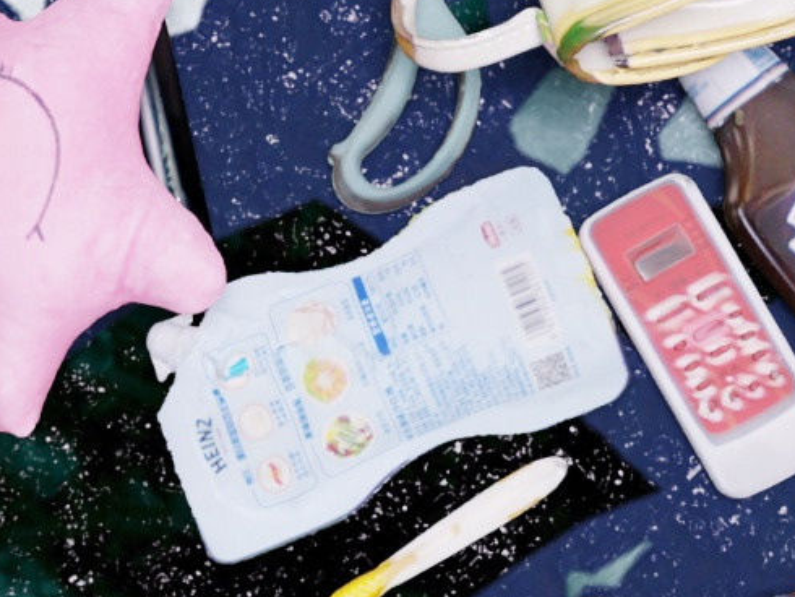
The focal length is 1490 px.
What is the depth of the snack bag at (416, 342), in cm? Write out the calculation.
Edges: (169, 448), (593, 274)
Physical size ≈ 19.1 cm
Apparent size = sqrt((593 - 169)^2 + (448 - 274)^2) = 458 px
Depth = focal length * physical size / apparent size = 1490 * 19.1 / 458 = 62.1 cm
